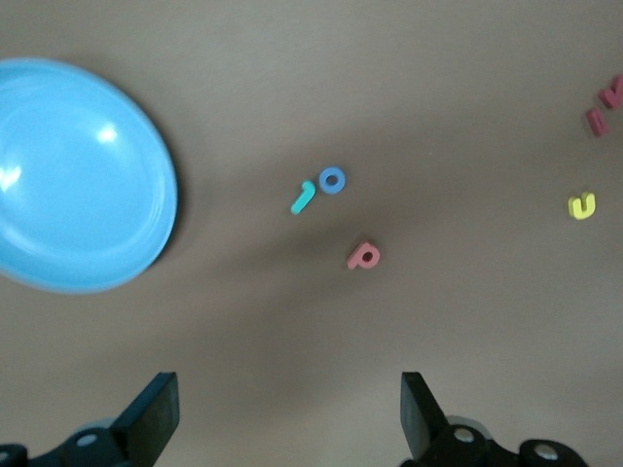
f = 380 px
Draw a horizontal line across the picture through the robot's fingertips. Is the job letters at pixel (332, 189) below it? No.
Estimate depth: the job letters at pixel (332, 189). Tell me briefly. Around 14.2 inches.
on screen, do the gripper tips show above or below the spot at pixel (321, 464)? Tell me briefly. In the frame, the gripper tips are above the spot at pixel (321, 464).
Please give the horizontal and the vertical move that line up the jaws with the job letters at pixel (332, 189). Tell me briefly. That's 1.1 inches right and 3.6 inches up.
